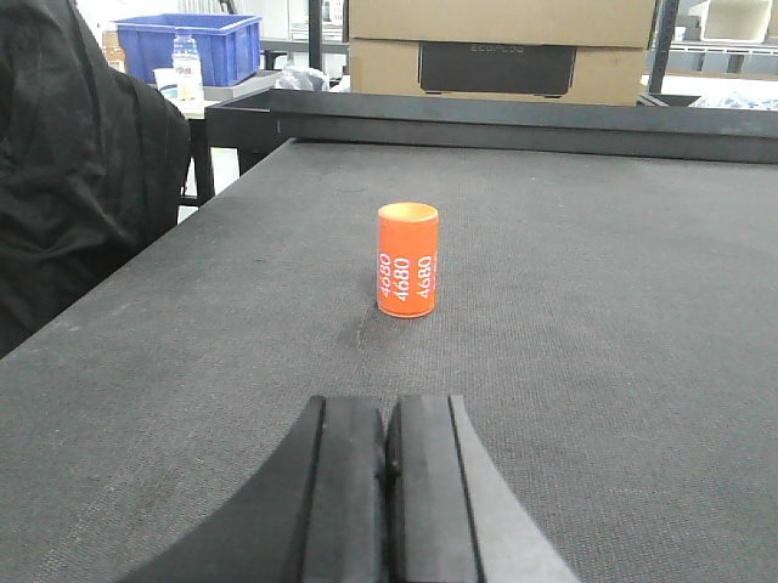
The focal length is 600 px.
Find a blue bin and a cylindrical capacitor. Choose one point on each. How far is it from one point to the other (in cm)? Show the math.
Blue bin: pixel (231, 46), depth: about 143.0 cm
Cylindrical capacitor: pixel (409, 259), depth: about 43.5 cm
Difference in the image plane: about 63.4 cm
Depth difference = 143.0 - 43.5 = 99.5 cm
Distance = sqrt(difference in the image plane^2 + depth difference^2) = sqrt(63.4^2 + 99.5^2) = 118.0 cm
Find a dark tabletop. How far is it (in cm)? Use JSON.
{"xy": [632, 364], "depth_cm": 41.2}
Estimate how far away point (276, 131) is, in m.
1.084
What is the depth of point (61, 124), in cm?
58.5
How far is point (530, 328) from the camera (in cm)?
45.2
